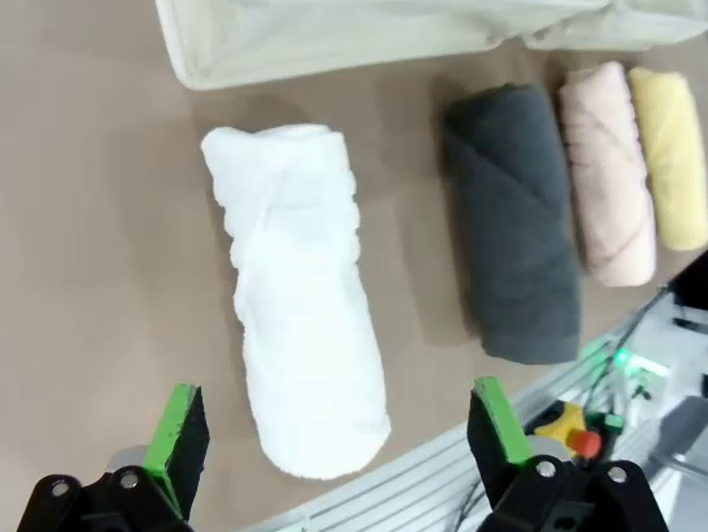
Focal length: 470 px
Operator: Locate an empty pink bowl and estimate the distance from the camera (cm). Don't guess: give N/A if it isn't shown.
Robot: N/A
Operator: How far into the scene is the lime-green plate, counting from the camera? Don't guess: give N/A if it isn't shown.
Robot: N/A
Operator: Locate the white towel and estimate the distance from the camera (cm). Don't guess: give N/A if it isn't shown.
Robot: x=299, y=307, 25.2 centimeters
